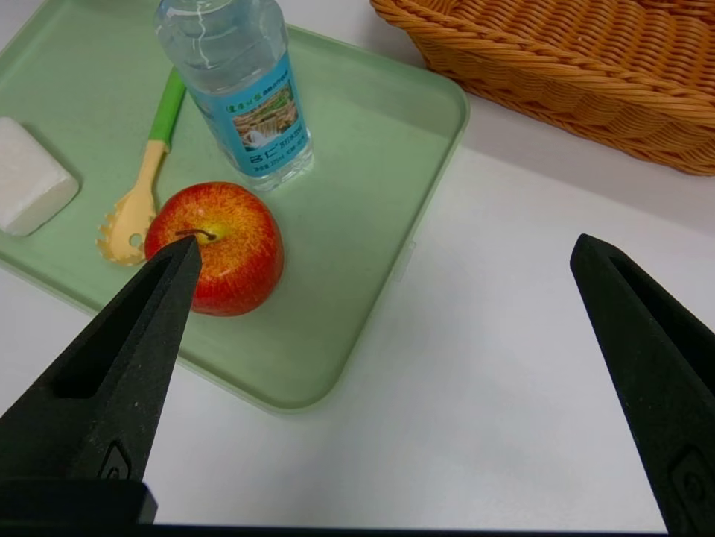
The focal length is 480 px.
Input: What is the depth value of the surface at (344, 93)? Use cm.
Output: 37.6 centimetres
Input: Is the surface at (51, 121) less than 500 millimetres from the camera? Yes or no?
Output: yes
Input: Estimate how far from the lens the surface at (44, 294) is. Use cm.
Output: 33.2 centimetres
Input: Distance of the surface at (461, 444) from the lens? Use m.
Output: 0.287 metres
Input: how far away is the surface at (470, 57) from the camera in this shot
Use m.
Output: 0.312 metres
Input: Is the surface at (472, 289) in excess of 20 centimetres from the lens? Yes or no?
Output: yes
